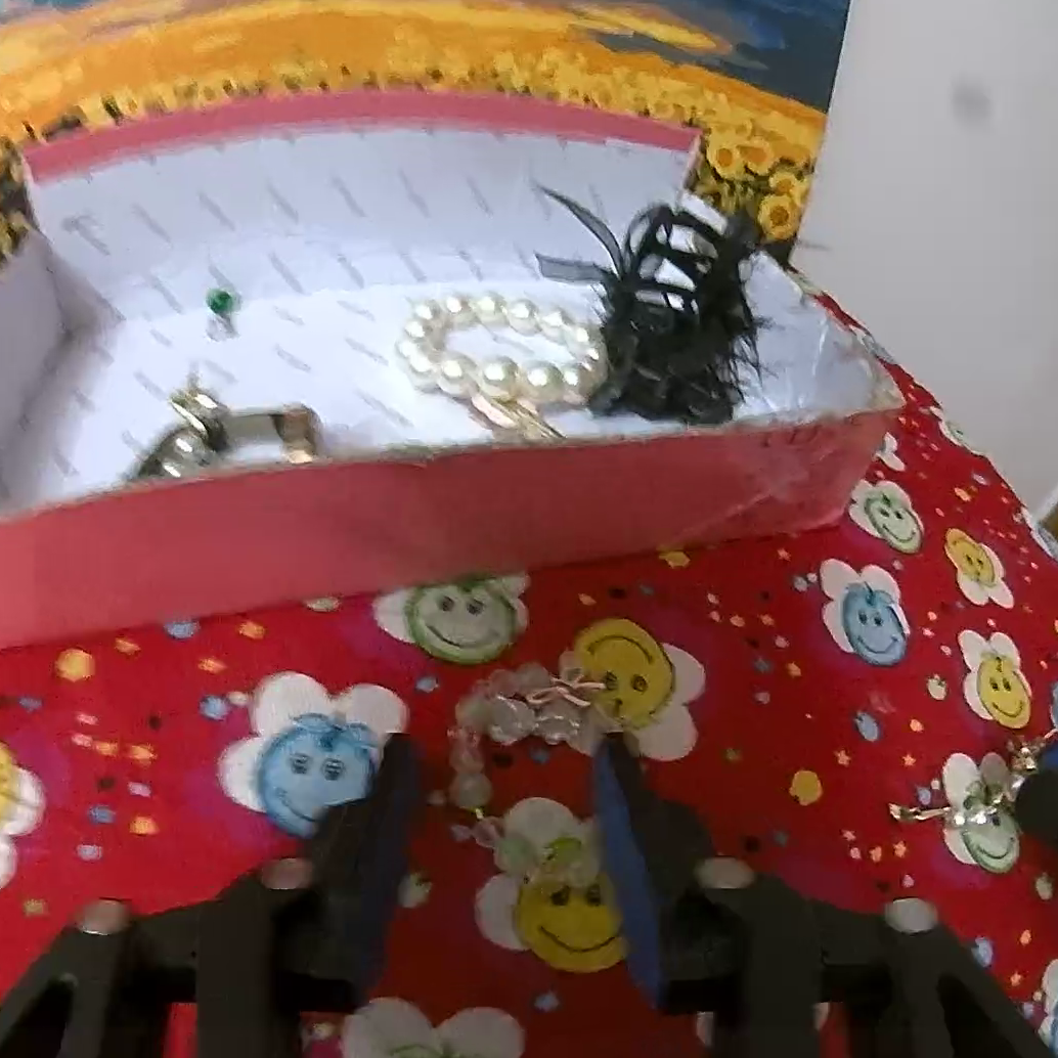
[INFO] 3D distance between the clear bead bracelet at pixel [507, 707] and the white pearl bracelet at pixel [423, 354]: 12.0 centimetres
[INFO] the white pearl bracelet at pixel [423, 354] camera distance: 19.6 centimetres
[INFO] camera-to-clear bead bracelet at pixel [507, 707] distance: 14.2 centimetres
